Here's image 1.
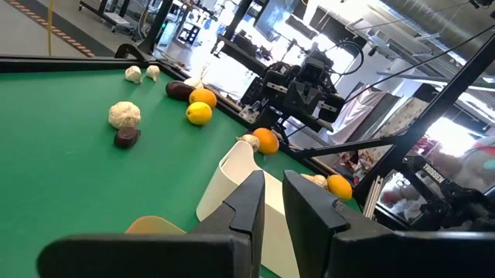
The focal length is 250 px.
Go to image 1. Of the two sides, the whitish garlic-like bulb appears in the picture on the left.
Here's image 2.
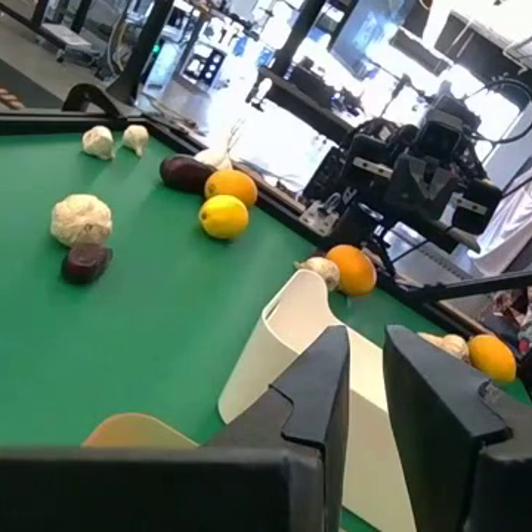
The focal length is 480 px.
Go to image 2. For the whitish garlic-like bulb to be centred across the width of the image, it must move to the right.
